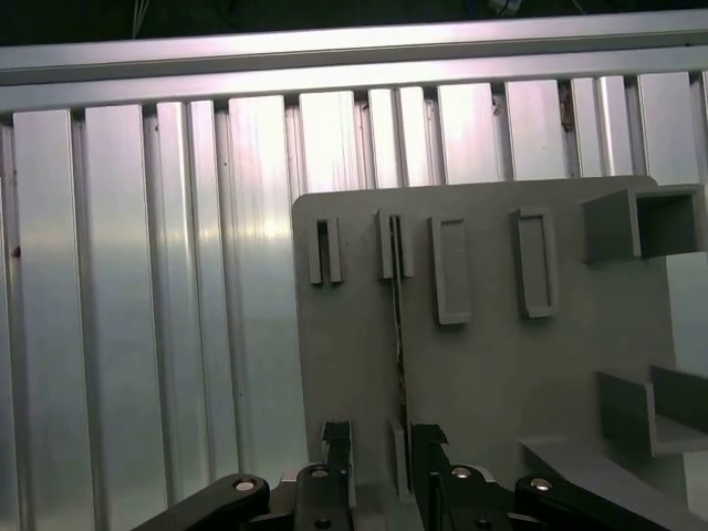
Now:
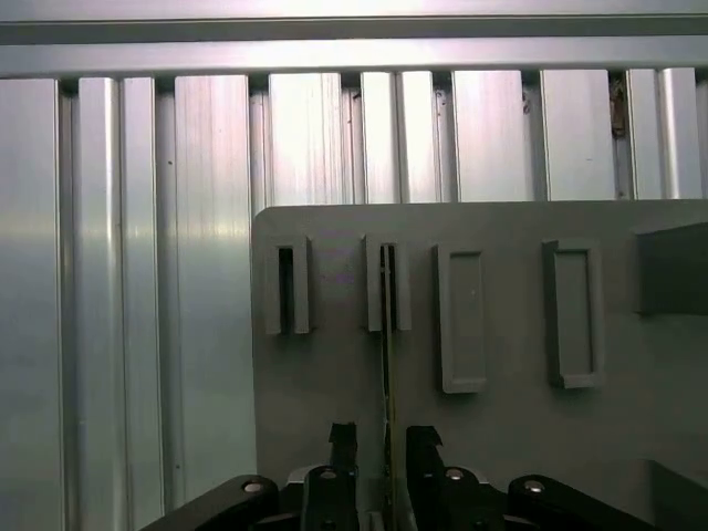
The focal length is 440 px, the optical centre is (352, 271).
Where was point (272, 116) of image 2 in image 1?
[303, 126]
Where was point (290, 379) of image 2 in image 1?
[326, 321]
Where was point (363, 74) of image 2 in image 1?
[370, 91]
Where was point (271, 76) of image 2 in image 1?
[301, 96]
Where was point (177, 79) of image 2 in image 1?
[230, 100]
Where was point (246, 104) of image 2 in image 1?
[282, 117]
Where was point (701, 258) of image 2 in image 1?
[620, 216]
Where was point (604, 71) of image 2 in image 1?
[554, 81]
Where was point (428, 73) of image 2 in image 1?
[419, 88]
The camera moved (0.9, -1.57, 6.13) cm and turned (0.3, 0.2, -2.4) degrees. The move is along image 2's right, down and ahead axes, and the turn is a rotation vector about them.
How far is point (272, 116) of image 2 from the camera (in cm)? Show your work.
Same point in image 1: (303, 126)
Lens distortion: small
With the camera's turn undone = (303, 126) rotated by (-0.3, -0.2, 2.4) degrees = (308, 127)
Parallax in x = 308 − 272 = 36 px
Pixels from centre = 308 − 352 = -44 px
Depth = (focal length × move right − pixels from centre × move ahead) ÷ parallax = (440 × 0.9 − (-44) × 6.13) ÷ 36 = (396 − (-269.72)) ÷ 36 = 665.72 ÷ 36 = 18.5 cm
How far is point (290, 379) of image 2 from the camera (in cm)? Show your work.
Same point in image 1: (326, 321)
Lens distortion: small
With the camera's turn undone = (326, 321) rotated by (-0.3, -0.2, 2.4) degrees = (322, 322)
Parallax in y = 322 − 379 = -57 px
Pixels from centre = 322 − 271 = 51 px
Depth = (focal length × move down − pixels from centre × move ahead) ÷ parallax = (440 × (-1.57) − 51 × 6.13) ÷ (-57) = (-690.8 − 312.63) ÷ (-57) = -1003.43 ÷ (-57) = 17.6 cm
